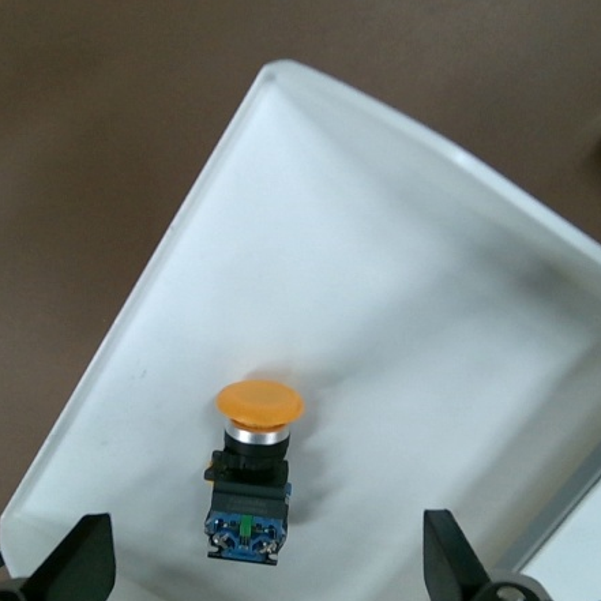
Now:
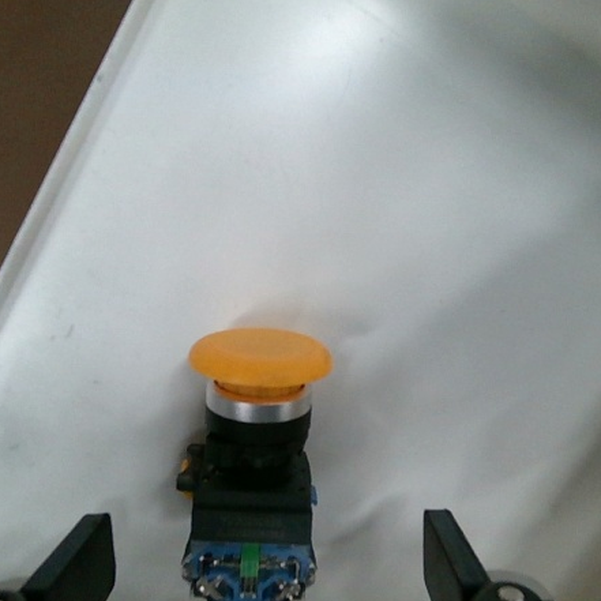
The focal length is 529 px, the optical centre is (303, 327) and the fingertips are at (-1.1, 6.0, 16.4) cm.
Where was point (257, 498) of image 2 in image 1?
[252, 488]
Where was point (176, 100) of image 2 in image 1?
[219, 237]
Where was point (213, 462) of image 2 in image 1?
[226, 464]
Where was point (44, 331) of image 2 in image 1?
[128, 373]
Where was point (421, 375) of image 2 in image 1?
[367, 414]
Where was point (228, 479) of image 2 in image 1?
[235, 475]
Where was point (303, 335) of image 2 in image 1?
[288, 388]
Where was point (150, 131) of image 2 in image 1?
[202, 255]
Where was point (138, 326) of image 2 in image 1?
[186, 373]
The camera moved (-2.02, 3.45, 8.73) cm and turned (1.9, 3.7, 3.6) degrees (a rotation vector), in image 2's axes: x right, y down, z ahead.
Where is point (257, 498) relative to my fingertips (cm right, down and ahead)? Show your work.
Same point in image 1: (252, 488)
Lens distortion: small
Corrected for the turn = (252, 488) rotated by (-1.9, -3.7, -3.6) degrees = (228, 513)
Shift in x = 228 - 257 = -29 px
Pixels from centre = 228 - 303 = -75 px
Depth = (focal length * move right - pixels from centre * move ahead) / shift = (529 * (-2.02) - (-75) * 8.73) / (-29) = (-1068.58 - (-654.75)) / (-29) = -413.83 / (-29) = 14.3 cm
Right of the camera = (x - centre x) * depth / focal length = (257 - 303) * 14.3 / 529 = -1.2 cm
Down from the camera = (y - centre y) * depth / focal length = (498 - 327) * 14.3 / 529 = 4.6 cm
From the fingertips = (right, down, depth) - fingertips = (-1.2, 4.6, 14.3) - (-1.1, 6.0, 16.4) = (-0.1, -1.4, -2.1) cm
Would the fingertips close on that exact spot? maybe
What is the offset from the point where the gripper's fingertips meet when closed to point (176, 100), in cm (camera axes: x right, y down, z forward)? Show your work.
Same point in image 1: (219, 237)
Lens distortion: small
Corrected for the turn = (219, 237) rotated by (-1.9, -3.7, -3.6) degrees = (179, 260)
Shift in y = 260 - 100 = 160 px
Pixels from centre = 260 - 327 = -67 px
Depth = (focal length * move down - pixels from centre * move ahead) / shift = (529 * 3.45 - (-67) * 8.73) / 160 = (1825.05 - (-584.91)) / 160 = 2409.96 / 160 = 15.1 cm
Right of the camera = (x - centre x) * depth / focal length = (176 - 303) * 15.1 / 529 = -3.6 cm
Down from the camera = (y - centre y) * depth / focal length = (100 - 327) * 15.1 / 529 = -6.5 cm
From the fingertips = (right, down, depth) - fingertips = (-3.6, -6.5, 15.1) - (-1.1, 6.0, 16.4) = (-2.5, -12.5, -1.3) cm
Would the fingertips close on that exact spot? no
